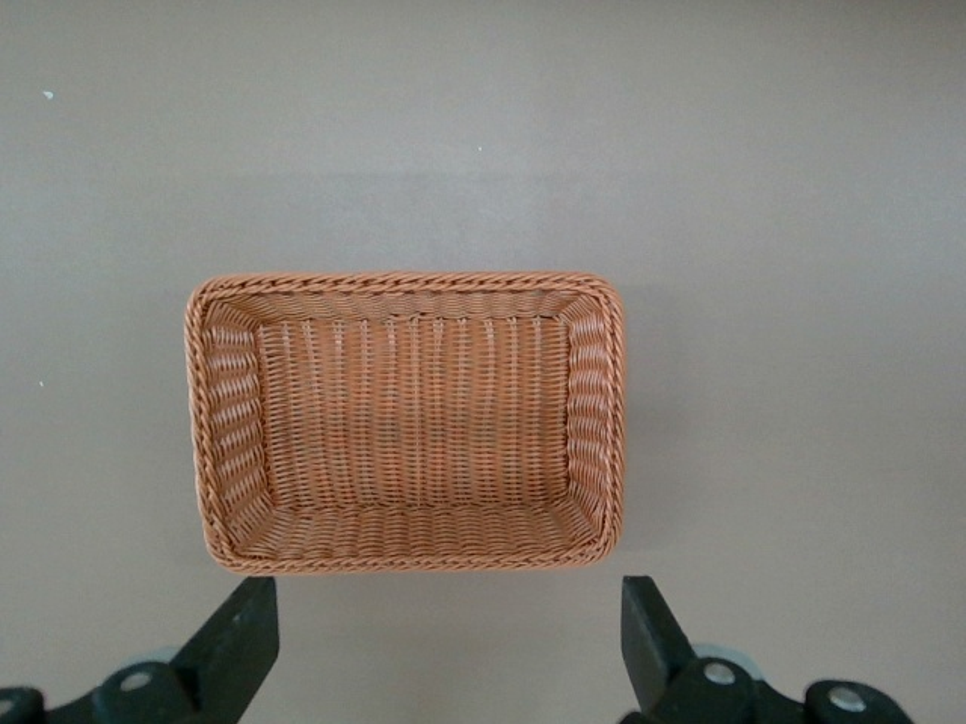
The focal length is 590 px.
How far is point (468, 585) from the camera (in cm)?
53.5
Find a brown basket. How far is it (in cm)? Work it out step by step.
Position in the image: (409, 281)
Edges: (191, 425), (625, 420)
Size in pixels = √((625 − 191)² + (425 − 420)²) = 434 px
Actual size ≈ 32.5 cm
Distance from the camera = focal length × actual size ÷ size in pixels = 590 × 32.5 ÷ 434 = 44.2 cm
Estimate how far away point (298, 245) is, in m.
0.501
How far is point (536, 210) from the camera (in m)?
0.506
